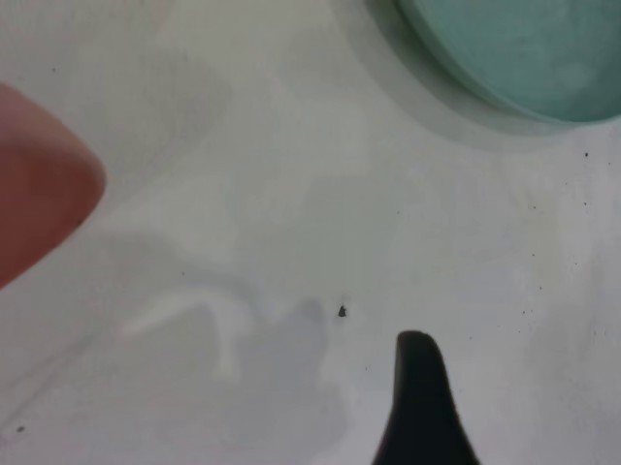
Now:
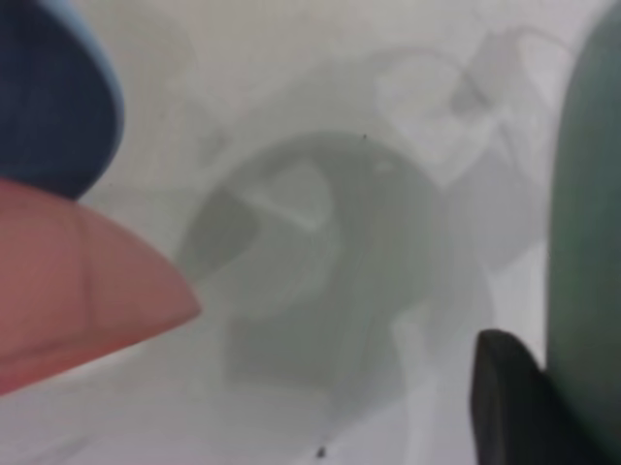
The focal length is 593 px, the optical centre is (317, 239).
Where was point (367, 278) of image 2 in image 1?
[365, 136]
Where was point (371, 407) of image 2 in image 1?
[388, 267]
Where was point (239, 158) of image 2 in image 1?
[198, 23]
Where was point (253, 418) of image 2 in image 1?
[267, 295]
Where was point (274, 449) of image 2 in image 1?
[294, 323]
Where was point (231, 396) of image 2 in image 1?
[239, 278]
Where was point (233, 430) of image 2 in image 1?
[248, 311]
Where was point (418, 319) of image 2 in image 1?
[427, 170]
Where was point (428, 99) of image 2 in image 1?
out of view
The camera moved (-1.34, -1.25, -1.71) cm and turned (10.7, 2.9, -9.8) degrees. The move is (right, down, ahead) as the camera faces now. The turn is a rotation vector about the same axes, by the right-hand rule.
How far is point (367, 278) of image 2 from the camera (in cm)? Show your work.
Match in image 1: (365, 136)
Lens distortion: small
Corrected for the turn = (365, 136) rotated by (-10.7, -2.9, 9.8) degrees = (342, 254)
Shift in x = 342 - 367 = -25 px
Pixels from centre = 342 - 317 = 25 px
Depth = (focal length * move right - pixels from centre * move ahead) / shift = (593 * (-1.34) - 25 * (-1.71)) / (-25) = (-794.62 - (-42.75)) / (-25) = -751.87 / (-25) = 30.1 cm
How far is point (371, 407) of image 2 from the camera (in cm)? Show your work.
Match in image 1: (388, 267)
Lens distortion: small
Corrected for the turn = (388, 267) rotated by (-10.7, -2.9, 9.8) degrees = (344, 389)
Shift in x = 344 - 371 = -27 px
Pixels from centre = 344 - 317 = 27 px
Depth = (focal length * move right - pixels from centre * move ahead) / shift = (593 * (-1.34) - 27 * (-1.71)) / (-27) = (-794.62 - (-46.17)) / (-27) = -748.45 / (-27) = 27.7 cm
